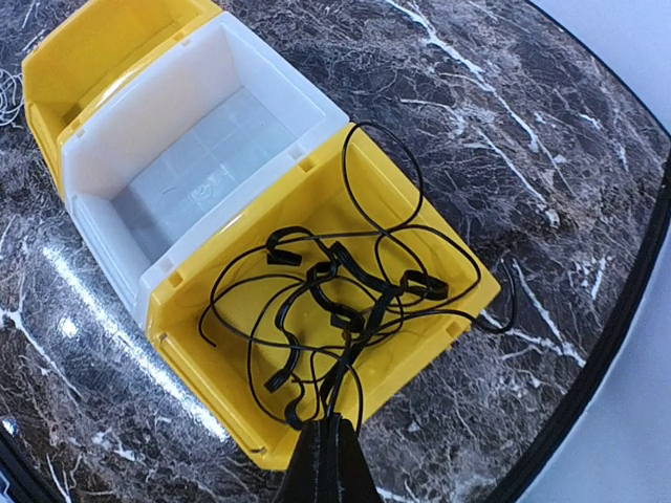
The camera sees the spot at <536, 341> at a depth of 24.4 centimeters.
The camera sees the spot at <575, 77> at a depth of 27.7 centimeters.
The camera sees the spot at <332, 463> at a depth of 7.1 centimeters.
